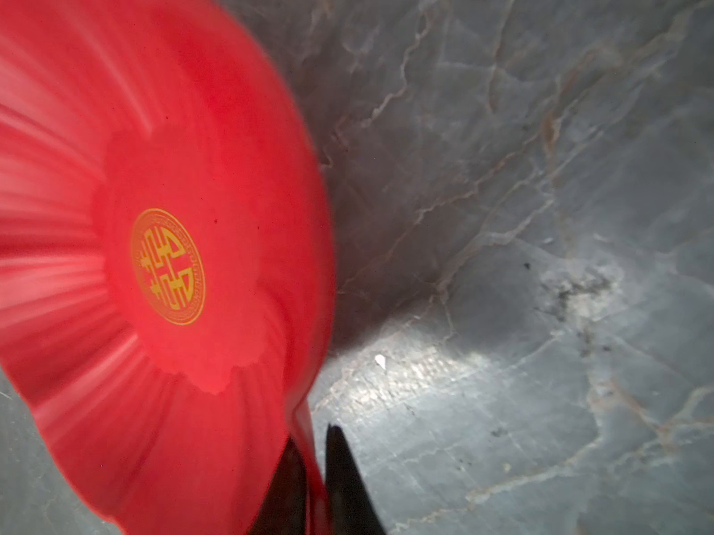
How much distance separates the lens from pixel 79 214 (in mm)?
155

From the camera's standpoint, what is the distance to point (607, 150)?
0.309 ft

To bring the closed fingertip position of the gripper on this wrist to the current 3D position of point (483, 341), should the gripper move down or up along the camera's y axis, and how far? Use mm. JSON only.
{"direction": "up", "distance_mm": 25}

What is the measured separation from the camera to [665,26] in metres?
0.085

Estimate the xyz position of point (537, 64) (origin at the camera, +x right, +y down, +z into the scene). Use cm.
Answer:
(5.1, -5.5, 9.3)

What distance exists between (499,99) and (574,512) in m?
0.142

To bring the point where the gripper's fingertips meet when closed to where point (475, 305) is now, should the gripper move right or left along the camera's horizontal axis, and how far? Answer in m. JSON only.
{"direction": "right", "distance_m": 0.055}

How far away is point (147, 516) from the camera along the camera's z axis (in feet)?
0.457

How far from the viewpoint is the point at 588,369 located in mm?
111

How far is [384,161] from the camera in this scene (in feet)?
0.363

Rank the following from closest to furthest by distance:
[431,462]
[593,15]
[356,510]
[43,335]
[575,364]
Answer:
[356,510]
[593,15]
[575,364]
[431,462]
[43,335]

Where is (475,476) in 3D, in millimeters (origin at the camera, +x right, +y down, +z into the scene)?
(49, 82, 133)

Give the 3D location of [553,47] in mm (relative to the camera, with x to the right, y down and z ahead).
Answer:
(54, -57, 91)

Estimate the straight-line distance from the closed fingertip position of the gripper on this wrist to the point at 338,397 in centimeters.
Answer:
5.1

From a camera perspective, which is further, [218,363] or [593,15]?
[218,363]

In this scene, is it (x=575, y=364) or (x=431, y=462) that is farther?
(x=431, y=462)

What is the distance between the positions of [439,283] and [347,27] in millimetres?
90

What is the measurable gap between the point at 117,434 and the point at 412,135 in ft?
0.716

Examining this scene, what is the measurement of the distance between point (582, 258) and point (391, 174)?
0.212 ft

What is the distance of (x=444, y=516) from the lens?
0.468 ft

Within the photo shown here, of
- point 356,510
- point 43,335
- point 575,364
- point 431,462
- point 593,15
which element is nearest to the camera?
point 356,510

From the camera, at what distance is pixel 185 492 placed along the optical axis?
0.143 m

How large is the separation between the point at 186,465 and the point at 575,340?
18.4 centimetres

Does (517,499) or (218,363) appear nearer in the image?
(517,499)

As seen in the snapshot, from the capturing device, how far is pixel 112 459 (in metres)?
0.156

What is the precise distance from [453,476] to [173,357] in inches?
6.21

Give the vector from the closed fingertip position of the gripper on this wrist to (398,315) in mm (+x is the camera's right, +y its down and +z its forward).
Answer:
(29, -32, 30)
